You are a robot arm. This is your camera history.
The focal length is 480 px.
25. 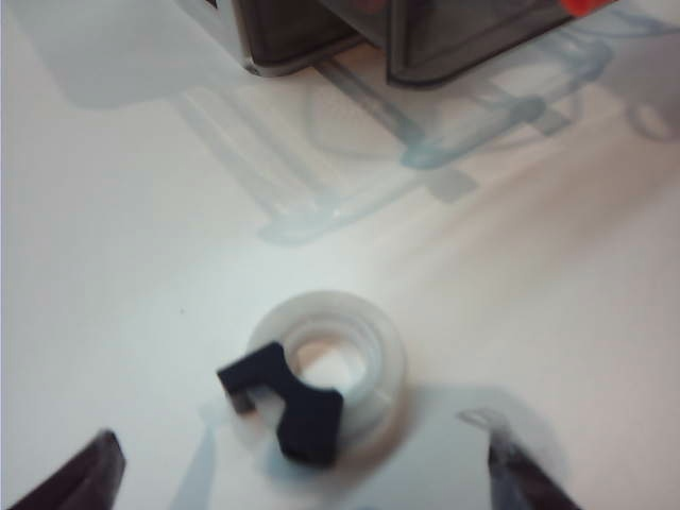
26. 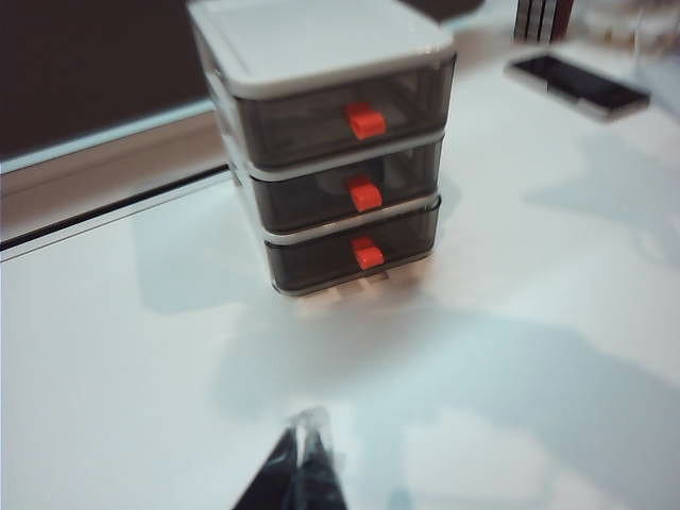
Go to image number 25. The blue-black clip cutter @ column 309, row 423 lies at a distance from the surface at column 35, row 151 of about twenty centimetres.
